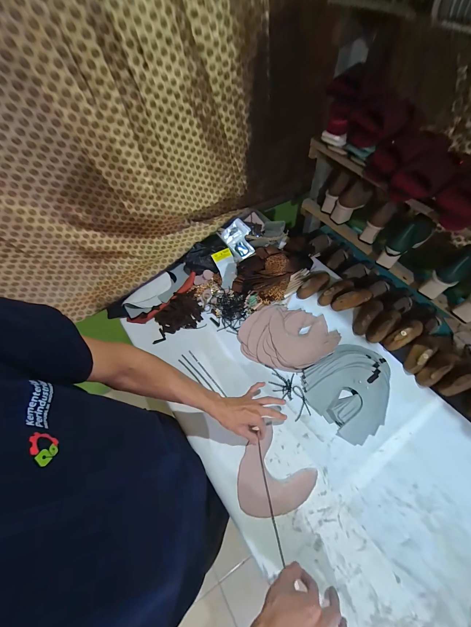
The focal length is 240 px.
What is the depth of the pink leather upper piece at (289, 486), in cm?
54.1
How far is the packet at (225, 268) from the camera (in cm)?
81.6
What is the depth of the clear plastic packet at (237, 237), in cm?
86.5
